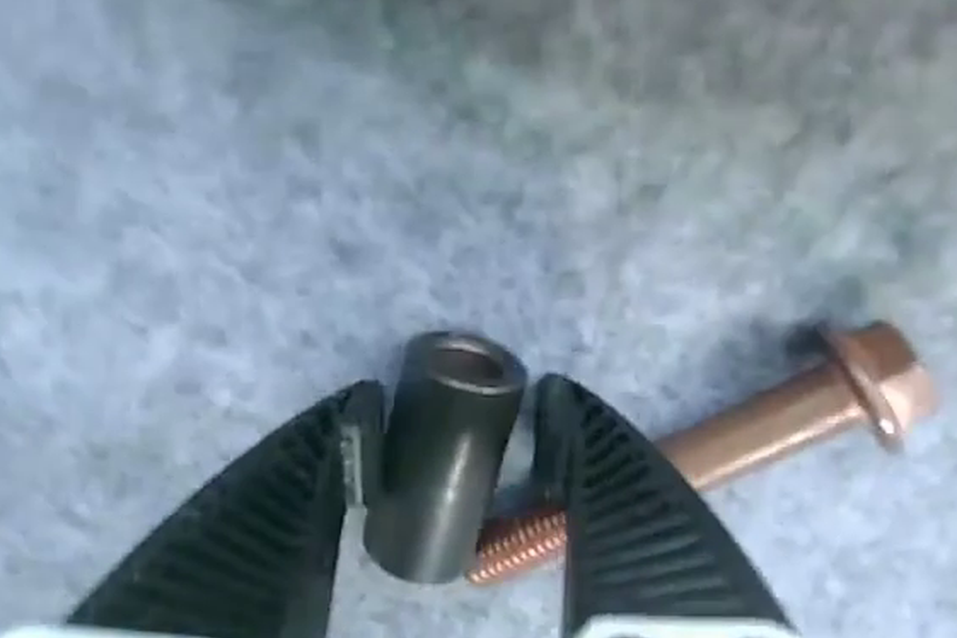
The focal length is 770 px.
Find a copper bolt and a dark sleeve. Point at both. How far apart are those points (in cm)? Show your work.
Copper bolt: pixel (748, 435), depth ≈ 11.4 cm
Dark sleeve: pixel (437, 466), depth ≈ 10.9 cm
Difference across the image ≈ 4.6 cm
Depth difference = 11.4 − 10.9 = 0.5 cm
Distance = √(difference across the image² + depth difference²) = √(4.6² + 0.5²) = 4.6 cm
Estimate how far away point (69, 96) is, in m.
0.107
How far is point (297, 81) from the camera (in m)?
0.106
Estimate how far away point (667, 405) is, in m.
0.118
